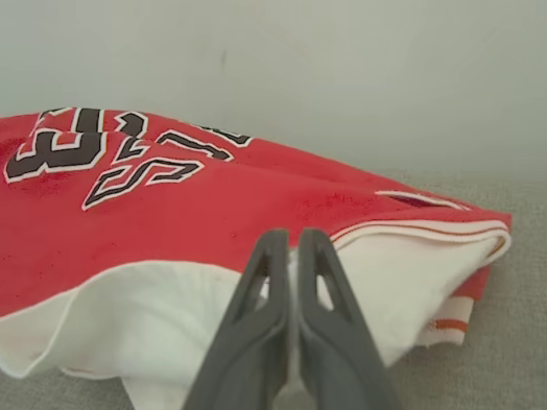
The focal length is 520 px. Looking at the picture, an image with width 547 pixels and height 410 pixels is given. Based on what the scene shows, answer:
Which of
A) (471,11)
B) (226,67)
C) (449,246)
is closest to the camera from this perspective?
(449,246)

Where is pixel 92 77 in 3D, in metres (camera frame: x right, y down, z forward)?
(-0.175, -0.124, 0.506)

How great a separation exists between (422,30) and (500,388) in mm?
283

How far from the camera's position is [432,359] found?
6.94 inches

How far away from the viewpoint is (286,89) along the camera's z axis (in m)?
0.44

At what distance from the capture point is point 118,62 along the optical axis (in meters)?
0.48

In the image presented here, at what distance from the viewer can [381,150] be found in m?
0.45

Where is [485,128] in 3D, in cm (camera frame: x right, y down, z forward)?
(17.1, -6.1, 40.2)

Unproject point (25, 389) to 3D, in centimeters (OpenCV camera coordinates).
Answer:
(-8.9, 6.7, 19.2)

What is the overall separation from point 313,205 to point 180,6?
28.8 centimetres

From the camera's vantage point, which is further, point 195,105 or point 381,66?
point 195,105

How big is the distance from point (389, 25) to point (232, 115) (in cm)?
16.9

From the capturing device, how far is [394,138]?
0.44 meters

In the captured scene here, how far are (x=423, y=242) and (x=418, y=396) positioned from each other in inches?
2.03

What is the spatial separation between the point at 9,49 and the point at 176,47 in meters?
0.19

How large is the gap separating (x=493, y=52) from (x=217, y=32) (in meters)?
0.22

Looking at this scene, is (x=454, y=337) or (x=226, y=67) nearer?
(x=454, y=337)

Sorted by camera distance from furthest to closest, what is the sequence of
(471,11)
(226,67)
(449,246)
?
(226,67), (471,11), (449,246)

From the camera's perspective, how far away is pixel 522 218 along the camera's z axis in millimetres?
231

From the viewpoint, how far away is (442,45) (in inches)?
14.63

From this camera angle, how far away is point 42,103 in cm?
55.2

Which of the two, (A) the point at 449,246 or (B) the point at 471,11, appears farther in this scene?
(B) the point at 471,11

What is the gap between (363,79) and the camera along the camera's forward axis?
41.1cm
